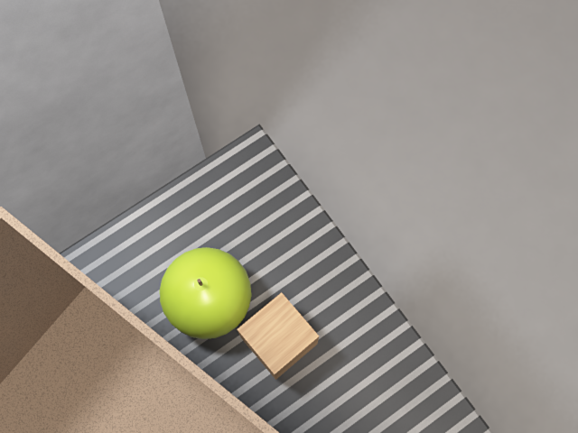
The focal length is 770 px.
Please give distance of the point at <233, 270> from the cube @ <278, 336>. (Unit: metres) Digits only.
0.053
If I'm looking through this camera, how far away is the cube @ <278, 336>, in metres? Digits only.
0.504
the depth at the point at <190, 255>, in metres? Digits only.
0.509
Need depth of the point at <45, 237> from the camera. (Unit: metres) Digits only.
0.979
